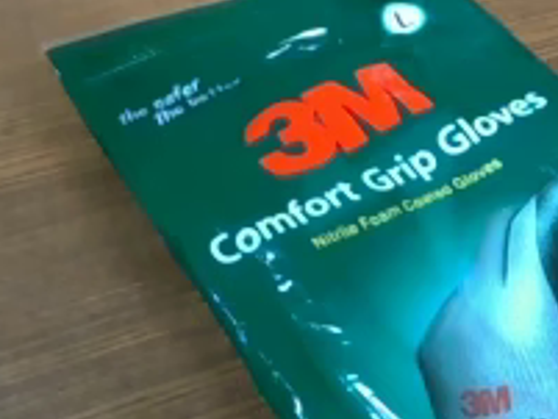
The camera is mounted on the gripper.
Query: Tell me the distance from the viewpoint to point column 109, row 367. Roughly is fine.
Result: Around 247 millimeters.
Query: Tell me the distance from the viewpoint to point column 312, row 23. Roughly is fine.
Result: Around 309 millimeters.
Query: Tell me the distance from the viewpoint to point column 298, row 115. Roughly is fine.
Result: Around 282 millimeters.
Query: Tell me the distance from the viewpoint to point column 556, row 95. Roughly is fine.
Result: Around 278 millimeters.
